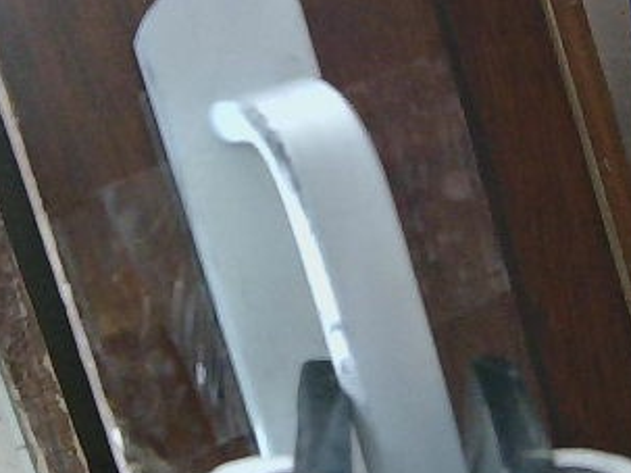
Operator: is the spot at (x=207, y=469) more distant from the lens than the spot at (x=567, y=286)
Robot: No.
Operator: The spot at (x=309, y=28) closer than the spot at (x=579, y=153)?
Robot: Yes.
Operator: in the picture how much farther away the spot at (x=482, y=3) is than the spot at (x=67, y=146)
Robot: 135 millimeters.
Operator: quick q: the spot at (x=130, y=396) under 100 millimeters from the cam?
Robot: No.
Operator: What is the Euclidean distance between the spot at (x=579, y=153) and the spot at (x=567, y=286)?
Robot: 43 millimeters.
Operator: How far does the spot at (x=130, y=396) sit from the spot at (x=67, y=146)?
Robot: 45 millimeters.
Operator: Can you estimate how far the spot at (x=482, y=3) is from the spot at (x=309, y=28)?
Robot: 140 millimeters.
